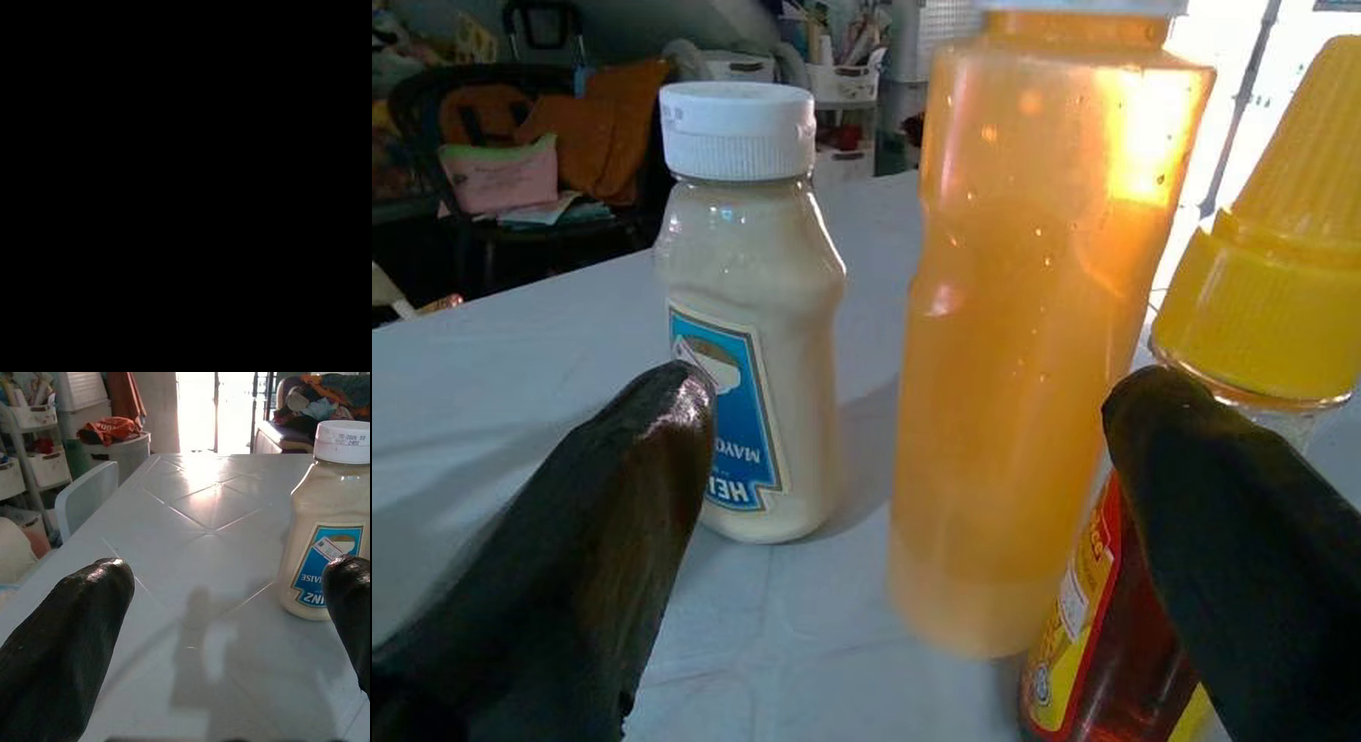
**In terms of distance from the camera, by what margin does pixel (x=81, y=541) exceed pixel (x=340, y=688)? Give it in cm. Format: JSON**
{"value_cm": 19.4}

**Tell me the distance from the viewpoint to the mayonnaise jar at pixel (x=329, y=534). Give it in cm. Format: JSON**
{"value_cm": 19.8}

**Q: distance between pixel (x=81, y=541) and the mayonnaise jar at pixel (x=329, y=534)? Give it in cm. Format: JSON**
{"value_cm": 28.5}

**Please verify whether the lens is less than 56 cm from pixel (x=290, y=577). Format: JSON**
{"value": true}

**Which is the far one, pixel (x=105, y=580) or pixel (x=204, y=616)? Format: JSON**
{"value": "pixel (x=204, y=616)"}

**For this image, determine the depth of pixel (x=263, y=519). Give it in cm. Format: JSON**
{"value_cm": 40.4}

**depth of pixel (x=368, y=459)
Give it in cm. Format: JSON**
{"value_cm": 17.7}

